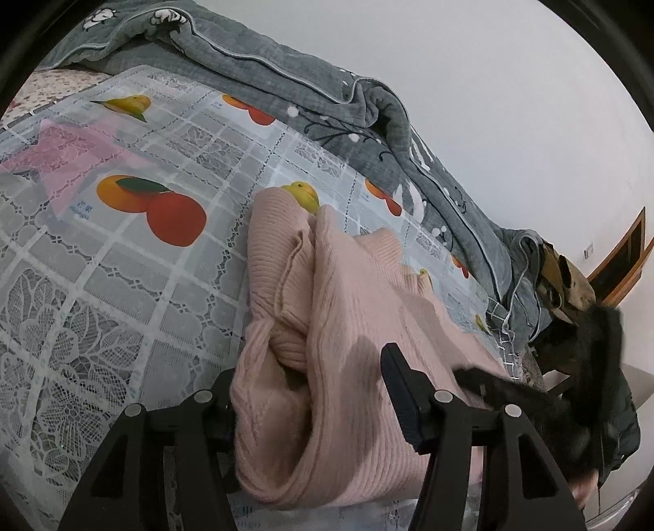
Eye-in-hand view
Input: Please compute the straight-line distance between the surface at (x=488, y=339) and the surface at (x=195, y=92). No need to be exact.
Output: That's roughly 0.69 m.
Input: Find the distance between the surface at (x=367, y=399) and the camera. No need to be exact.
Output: Its depth is about 0.11 m.
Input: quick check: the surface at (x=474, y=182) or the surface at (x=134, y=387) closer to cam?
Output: That would be the surface at (x=134, y=387).
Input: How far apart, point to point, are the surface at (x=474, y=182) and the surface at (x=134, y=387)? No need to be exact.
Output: Estimated: 1.00 m.
